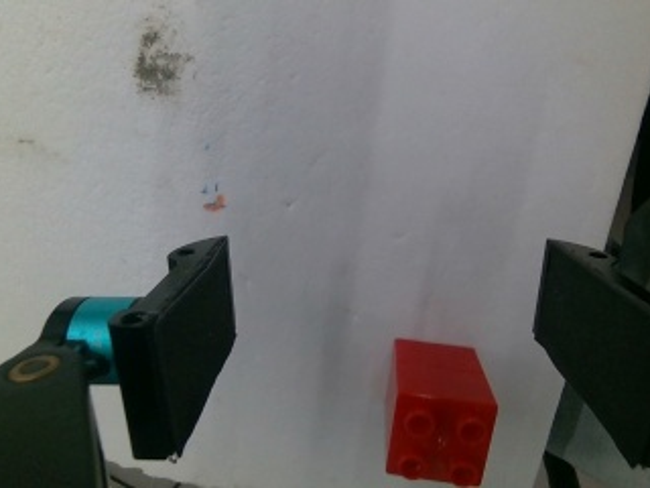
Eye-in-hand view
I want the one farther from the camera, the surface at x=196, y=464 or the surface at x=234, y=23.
surface at x=196, y=464
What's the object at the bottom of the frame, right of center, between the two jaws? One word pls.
Brick
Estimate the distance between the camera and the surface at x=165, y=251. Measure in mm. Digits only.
173
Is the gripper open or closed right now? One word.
Open
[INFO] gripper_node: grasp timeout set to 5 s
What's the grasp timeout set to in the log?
5 s
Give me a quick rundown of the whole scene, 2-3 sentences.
Two black gripper jaws come in from the left and right sides over a white surface with some smudges and a dark speckled stain near the top left. A red toy brick with round studs sits between the jaws, toward the bottom of the frame. A shiny teal part is visible on the left side of the gripper.
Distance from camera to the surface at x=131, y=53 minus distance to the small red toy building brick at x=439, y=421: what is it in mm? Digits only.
22
